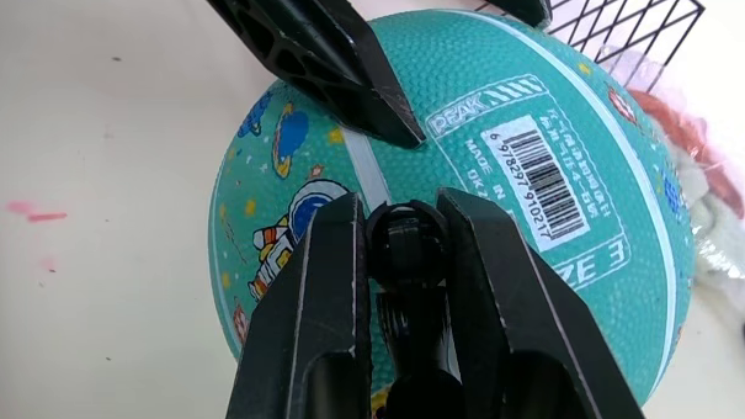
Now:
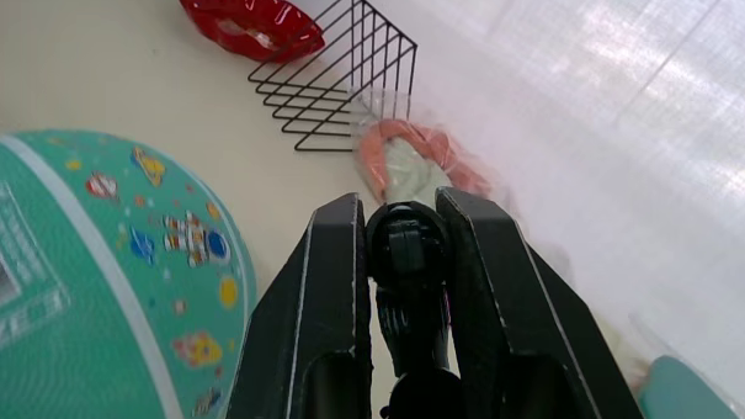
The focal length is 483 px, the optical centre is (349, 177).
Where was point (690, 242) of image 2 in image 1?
out of view
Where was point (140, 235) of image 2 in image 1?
[668, 184]
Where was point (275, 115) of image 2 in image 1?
hidden
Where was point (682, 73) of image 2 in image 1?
out of view
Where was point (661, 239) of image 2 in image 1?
out of view
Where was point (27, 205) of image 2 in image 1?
[570, 113]
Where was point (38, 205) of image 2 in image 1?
[582, 116]
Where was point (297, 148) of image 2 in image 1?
hidden
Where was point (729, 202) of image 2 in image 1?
out of view
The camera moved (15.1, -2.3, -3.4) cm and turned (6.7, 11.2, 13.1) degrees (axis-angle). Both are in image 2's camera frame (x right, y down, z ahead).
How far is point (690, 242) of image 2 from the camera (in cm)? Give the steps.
Match in image 1: out of view, so can't triangulate
Estimated depth ≈ 61.2 cm
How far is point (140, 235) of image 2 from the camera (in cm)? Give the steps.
Match in image 1: (668, 184)
Lens distortion: small
With the camera's turn undone = (668, 184) rotated by (-6.7, -11.2, -13.1) degrees = (547, 181)
Shift in x = 547 - 140 = 407 px
Pixels from centre = 547 - 349 = 198 px
Depth = (focal length * move right - pixels from centre * move ahead) / shift = (483 * 15.1 - 198 * (-3.4)) / 407 = (7293.3 - (-673.2)) / 407 = 7966.5 / 407 = 19.6 cm
